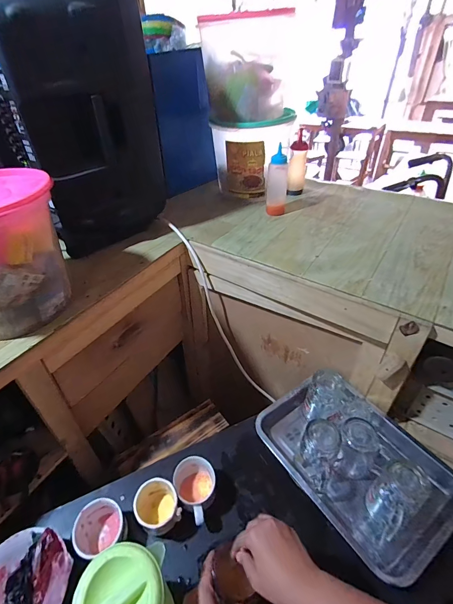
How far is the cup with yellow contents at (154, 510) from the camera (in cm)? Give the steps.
Edge pixels: (157, 477), (157, 536)
True size ≈ 11.1 cm
Size in the image = 536 − 477 = 59 px
Focal length ≈ 320 px
Distance = focal length × true size ÷ size in the image = 320 × 11.1 ÷ 59 = 60.2 cm
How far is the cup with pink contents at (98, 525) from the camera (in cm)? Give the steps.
Edge pixels: (94, 500), (94, 558)
True size ≈ 10.6 cm
Size in the image = 558 − 500 = 58 px
Distance = focal length × true size ÷ size in the image = 320 × 10.6 ÷ 58 = 58.5 cm
